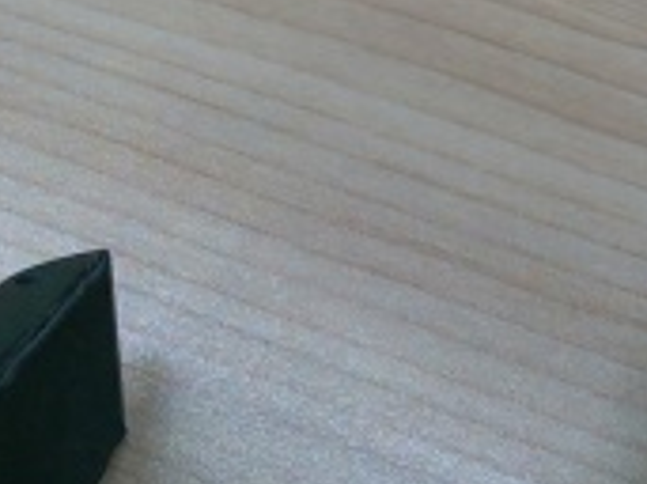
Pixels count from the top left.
**What's the depth to point <387, 372> in inches?**
4.4

**Give the depth of point <629, 429> relative to the camera. (Unit: inches)**
4.3

**Depth estimate for point <577, 145>, please. (Unit: inches)**
5.0

**What's the straight distance from point <100, 432> over to point <353, 451> in inches?**
1.4

**What distance separates point <244, 414> from the camera in inches?**
4.3

**Report the depth value at point <603, 330>. (Unit: inches)**
4.5

**what is distance of point <100, 432> to the camera
(Unit: inches)**
3.3

